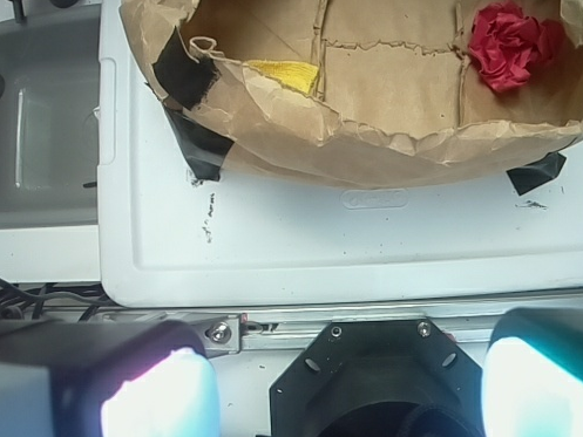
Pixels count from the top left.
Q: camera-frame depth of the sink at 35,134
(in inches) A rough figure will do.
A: Depth: 13 inches.
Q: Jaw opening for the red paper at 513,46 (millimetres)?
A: Just about 56 millimetres.
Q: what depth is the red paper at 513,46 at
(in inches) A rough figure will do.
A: Roughly 10 inches.
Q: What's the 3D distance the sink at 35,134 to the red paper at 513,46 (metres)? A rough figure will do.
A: approx 0.41 metres
